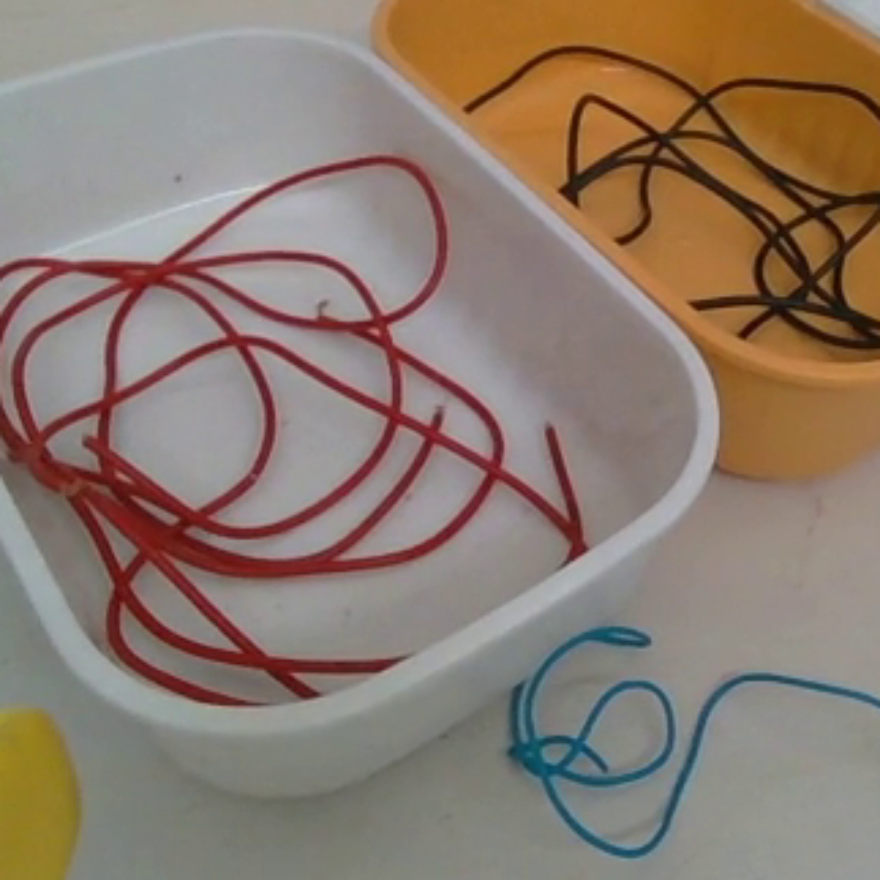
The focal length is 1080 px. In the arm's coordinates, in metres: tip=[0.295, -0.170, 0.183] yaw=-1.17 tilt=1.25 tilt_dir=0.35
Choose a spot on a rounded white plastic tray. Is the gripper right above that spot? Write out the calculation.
Rounded white plastic tray: pixel (113, 153)
Spot straight below the gripper: below the picture
Offset right in the picture ≈ -0.149 m
Offset up in the picture ≈ 0.268 m
Picture right, in the arm's axes = (cos(yaw), sin(yaw)) = (cos(-1.17), sin(-1.17)) = (0.390, -0.921)
Picture up, in the arm's axes = (-sin(yaw), cos(yaw)) = (0.921, 0.390)
Move = offset right × picture right + offset up × picture up = -0.149 × (0.390, -0.921) + 0.268 × (0.921, 0.390) = (0.189, 0.242) m
Goal = tip + move = (0.295, -0.170) + (0.189, 0.242) = (0.484, 0.072) m
Length of the move = √(0.189² + 0.242²) = 0.307 m
Lined up (within 0.02 m)? 0.307 ≥ 0.02, so no
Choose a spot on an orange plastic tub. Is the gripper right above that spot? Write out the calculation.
Orange plastic tub: pixel (677, 4)
Spot straight below the gripper: below the picture
Offset right in the picture ≈ 0.049 m
Offset up in the picture ≈ 0.393 m
Picture right, in the arm's axes = (cos(yaw), sin(yaw)) = (cos(-1.17), sin(-1.17)) = (0.390, -0.921)
Picture up, in the arm's axes = (-sin(yaw), cos(yaw)) = (0.921, 0.390)
Move = offset right × picture right + offset up × picture up = 0.049 × (0.390, -0.921) + 0.393 × (0.921, 0.390) = (0.381, 0.108) m
Goal = tip + move = (0.295, -0.170) + (0.381, 0.108) = (0.676, -0.062) m
Length of the move = √(0.381² + 0.108²) = 0.396 m
Lined up (within 0.02 m)? 0.396 ≥ 0.02, so no
